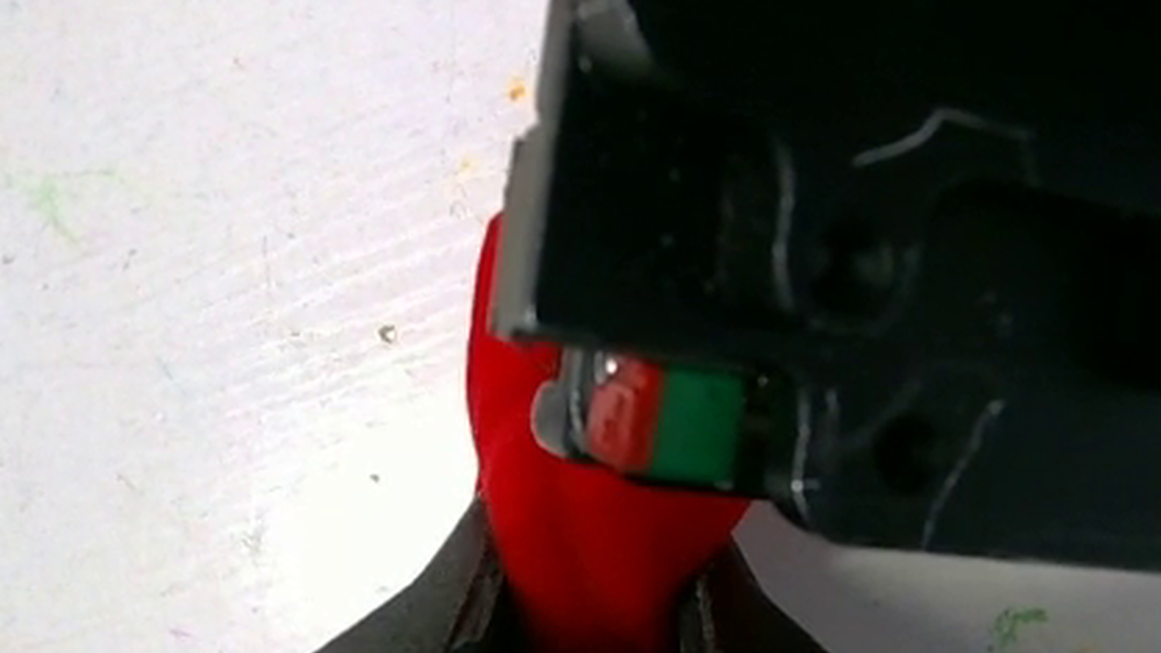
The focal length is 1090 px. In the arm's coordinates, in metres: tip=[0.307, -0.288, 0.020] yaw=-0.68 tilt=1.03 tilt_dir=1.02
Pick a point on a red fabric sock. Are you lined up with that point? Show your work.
Red fabric sock: at (598, 551)
Spot straight below the gripper: (611, 522)
Error right in the image ≈ 0.011 m
Error up in the image ≈ -0.004 m
Image right, in the arm's axes = (cos(yaw), sin(yaw)) = (cos(-0.68), sin(-0.68)) = (0.778, -0.629)
Image up, in the arm's axes = (-sin(yaw), cos(yaw)) = (0.629, 0.778)
Move = error right × image right + error up × image up = 0.011 × (0.778, -0.629) + (-0.004) × (0.629, 0.778) = (0.006, -0.010) m
Target = tip + move = (0.307, -0.288) + (0.006, -0.010) = (0.313, -0.298) m
Distance to move = √(0.006² + (-0.010)²) = 0.012 m
Lined up (within 0.02 m)? 0.012 < 0.02, so yes
